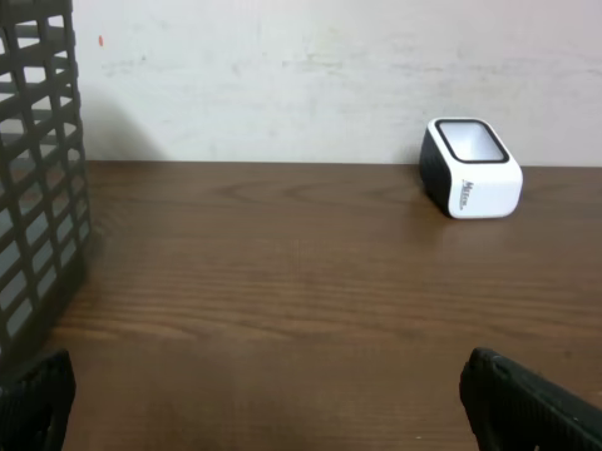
What's the depth to the spot at [138, 312]? Use a full sentence.

The spot at [138, 312] sits 13.2 inches from the camera.

Does the spot at [374, 234] appear closer to the camera than the spot at [312, 128] in this picture? Return a boolean.

True

Guess how far the spot at [511, 229] is from the lens. Use a full sentence.

The z-distance from the camera to the spot at [511, 229] is 19.3 inches.

Camera-to-spot at [266, 273] range? Use a full sentence.

Along the camera's viewing axis, the spot at [266, 273] is 15.4 inches out.

How long would a straight line from the spot at [11, 114] to the spot at [138, 312] be? Use a full sentence.

The segment joining the spot at [11, 114] and the spot at [138, 312] has a length of 7.1 inches.

Between the spot at [552, 204] and the spot at [11, 114], which is nearer the lens? Use a full sentence.

The spot at [11, 114] and the spot at [552, 204] differ in depth, and the closer of them is the spot at [11, 114].

